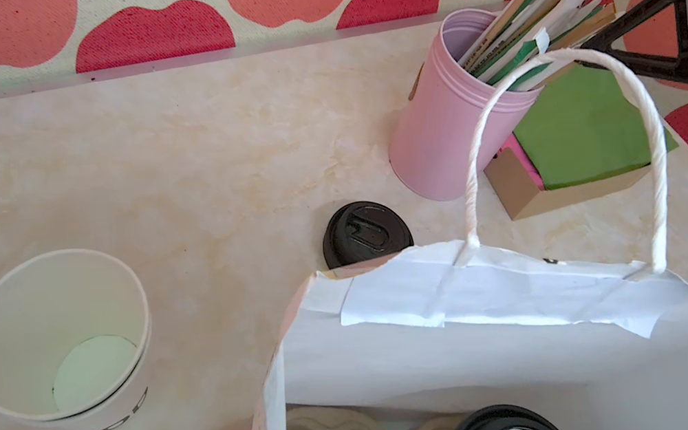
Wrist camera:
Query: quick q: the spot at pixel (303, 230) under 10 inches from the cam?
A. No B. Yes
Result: A
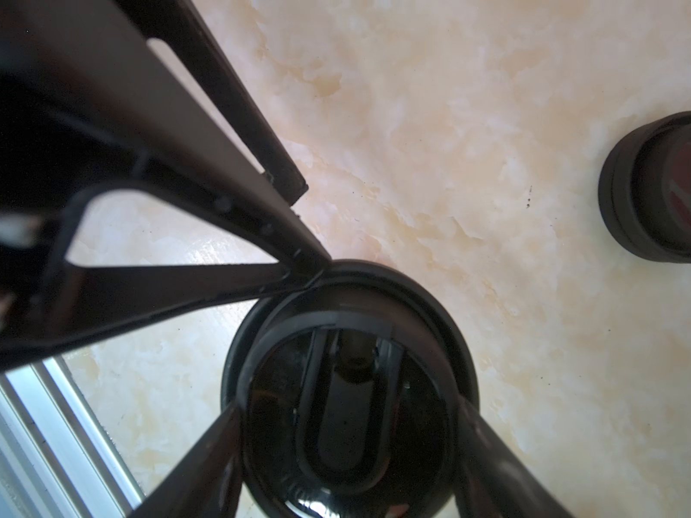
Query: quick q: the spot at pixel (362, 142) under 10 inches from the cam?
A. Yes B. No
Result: A
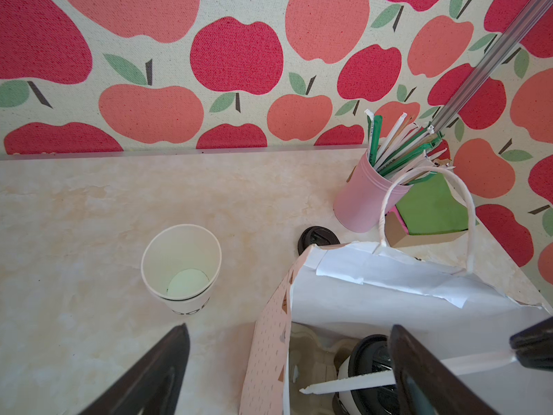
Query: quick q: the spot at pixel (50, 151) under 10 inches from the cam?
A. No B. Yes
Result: A
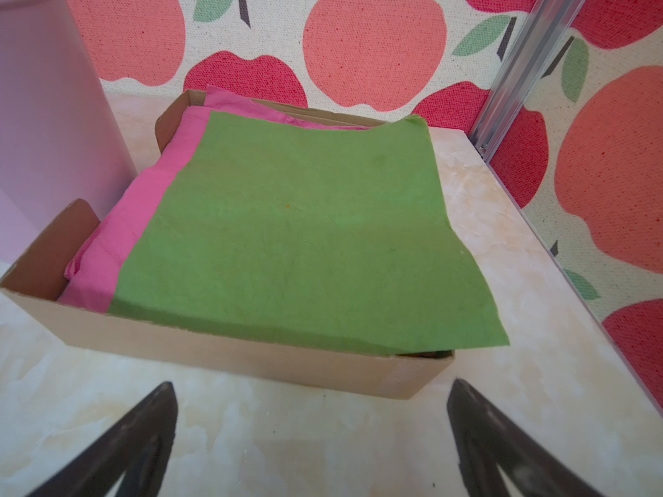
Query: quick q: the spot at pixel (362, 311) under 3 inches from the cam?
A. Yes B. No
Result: B
